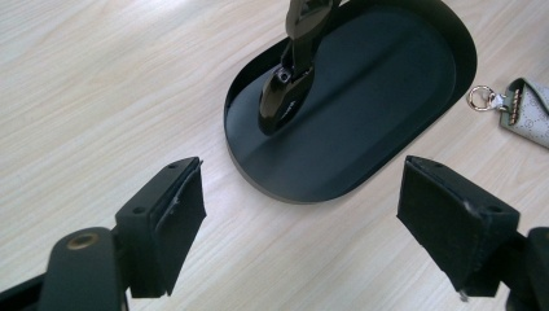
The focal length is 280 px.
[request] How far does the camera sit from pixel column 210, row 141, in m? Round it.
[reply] Approximately 0.27 metres.
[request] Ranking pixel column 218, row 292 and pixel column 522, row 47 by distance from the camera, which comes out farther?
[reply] The farther one is pixel column 522, row 47.
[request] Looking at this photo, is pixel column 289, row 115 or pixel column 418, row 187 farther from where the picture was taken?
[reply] The more distant is pixel column 289, row 115.
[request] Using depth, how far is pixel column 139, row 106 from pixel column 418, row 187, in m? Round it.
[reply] Around 0.26 metres.
